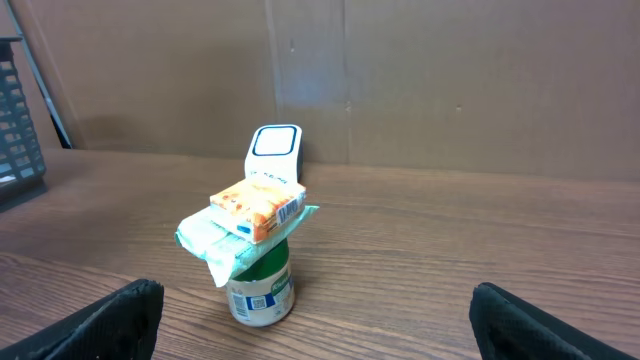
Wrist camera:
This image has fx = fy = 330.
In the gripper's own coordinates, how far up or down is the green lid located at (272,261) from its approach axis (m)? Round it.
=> Shift 0.12 m down.
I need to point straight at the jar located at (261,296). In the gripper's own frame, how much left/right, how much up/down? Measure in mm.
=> You'd move 51 mm left and 148 mm down.
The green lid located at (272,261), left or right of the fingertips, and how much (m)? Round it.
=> Around 0.04 m left.
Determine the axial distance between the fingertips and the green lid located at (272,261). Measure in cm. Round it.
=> About 16 cm, forward only.
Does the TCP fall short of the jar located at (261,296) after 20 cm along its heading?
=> No
